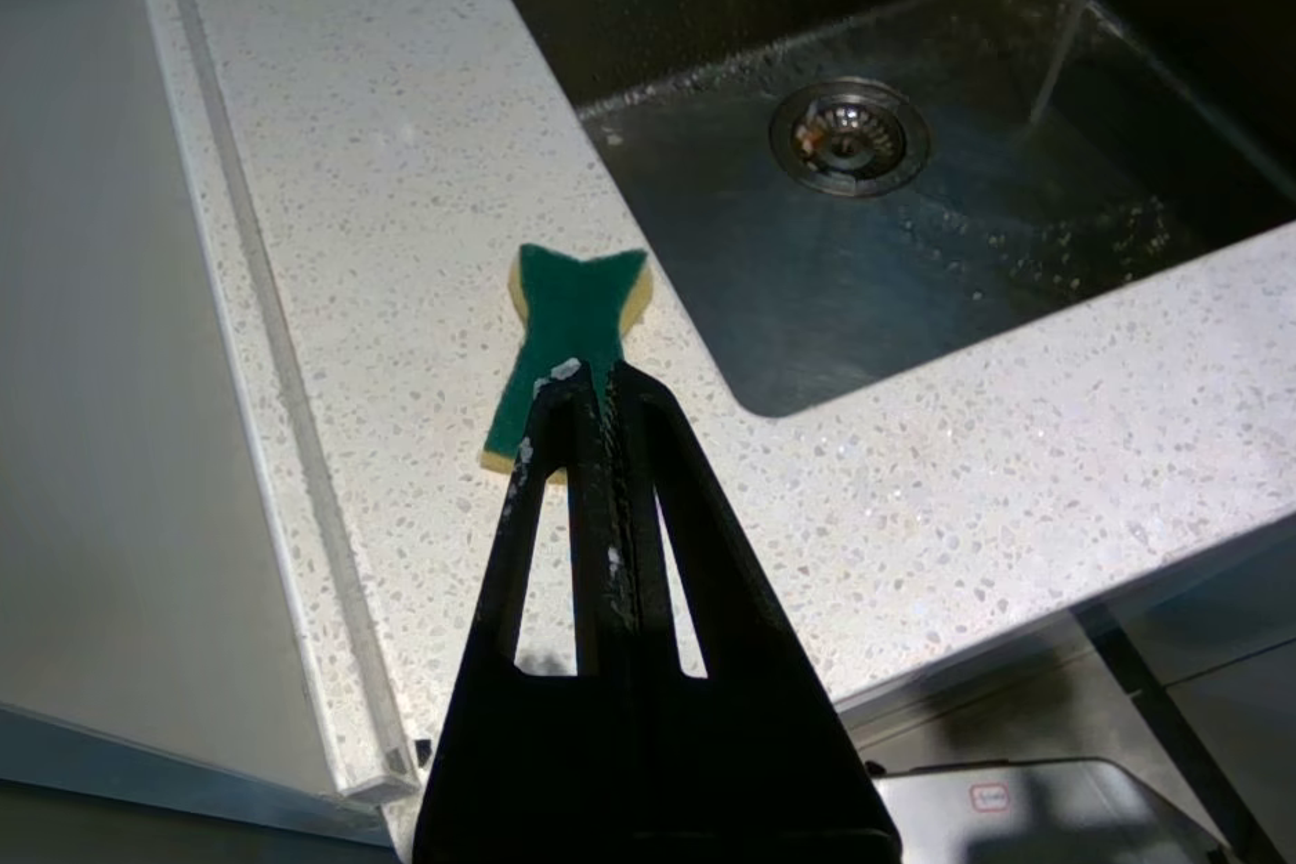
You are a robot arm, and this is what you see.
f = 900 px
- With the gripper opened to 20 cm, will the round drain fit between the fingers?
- yes
